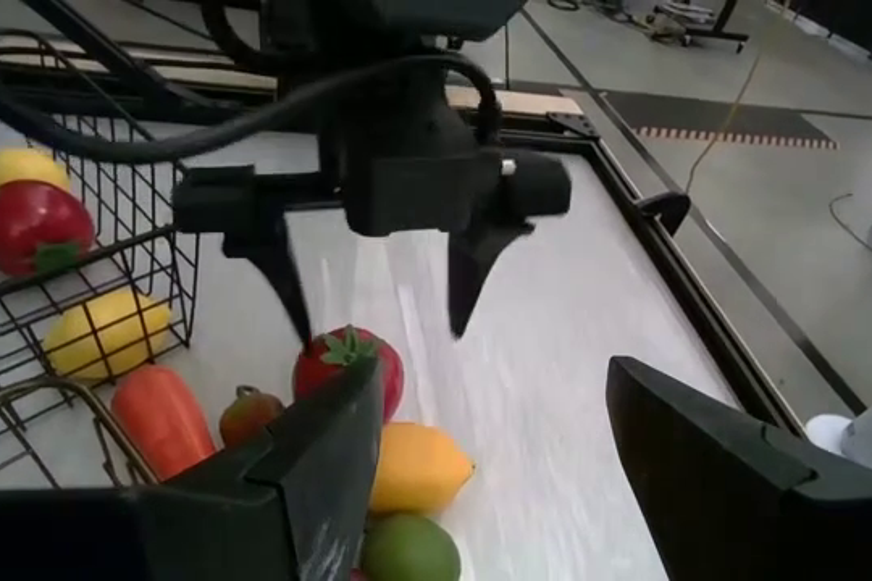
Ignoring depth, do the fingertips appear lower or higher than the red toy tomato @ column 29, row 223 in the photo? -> lower
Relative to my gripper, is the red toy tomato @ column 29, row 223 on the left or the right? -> left
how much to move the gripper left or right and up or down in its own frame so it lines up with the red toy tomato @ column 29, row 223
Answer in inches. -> 11.6 inches left, then 0.9 inches down
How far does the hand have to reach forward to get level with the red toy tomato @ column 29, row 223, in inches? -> 9.8 inches
